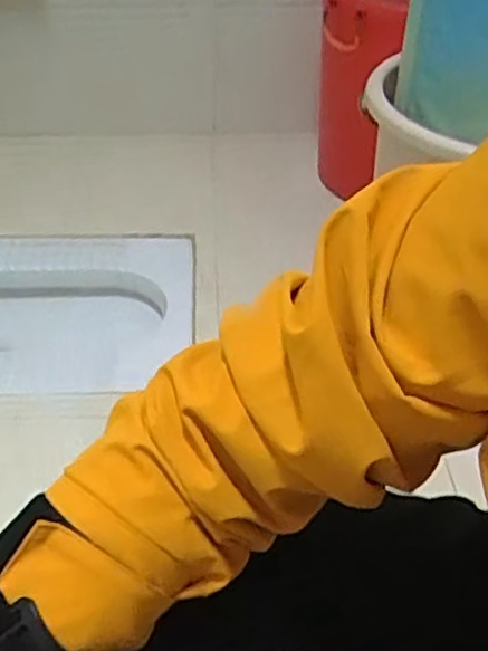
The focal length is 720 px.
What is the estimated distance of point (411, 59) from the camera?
0.961m

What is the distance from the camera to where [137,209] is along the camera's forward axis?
1.488 meters

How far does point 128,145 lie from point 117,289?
0.360m

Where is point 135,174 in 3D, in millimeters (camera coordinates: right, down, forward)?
(-225, -311, 1476)

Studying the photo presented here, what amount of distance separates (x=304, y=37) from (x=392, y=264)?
4.547ft

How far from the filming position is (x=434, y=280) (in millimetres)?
257

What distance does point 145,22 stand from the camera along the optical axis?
4.322ft

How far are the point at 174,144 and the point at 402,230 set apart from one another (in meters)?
1.301

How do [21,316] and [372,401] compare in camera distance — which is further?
[21,316]

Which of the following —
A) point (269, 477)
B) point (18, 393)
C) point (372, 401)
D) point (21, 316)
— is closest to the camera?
point (372, 401)

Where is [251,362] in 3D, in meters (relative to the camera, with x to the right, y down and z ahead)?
(0.003, 0.016, 0.309)

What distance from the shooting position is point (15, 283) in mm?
1272

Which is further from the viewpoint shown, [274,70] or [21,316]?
[274,70]

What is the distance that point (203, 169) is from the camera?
1.519 meters

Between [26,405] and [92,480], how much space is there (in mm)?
763

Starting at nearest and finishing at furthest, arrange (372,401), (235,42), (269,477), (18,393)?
(372,401)
(269,477)
(18,393)
(235,42)

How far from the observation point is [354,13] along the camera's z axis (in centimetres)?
115.8

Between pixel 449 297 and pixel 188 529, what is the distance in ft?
0.510

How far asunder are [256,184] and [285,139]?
0.150m

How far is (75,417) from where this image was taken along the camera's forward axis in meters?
1.034

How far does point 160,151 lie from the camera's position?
4.899ft

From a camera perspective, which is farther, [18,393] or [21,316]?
[21,316]

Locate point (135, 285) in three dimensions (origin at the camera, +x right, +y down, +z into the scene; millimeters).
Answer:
(-199, -73, 1298)
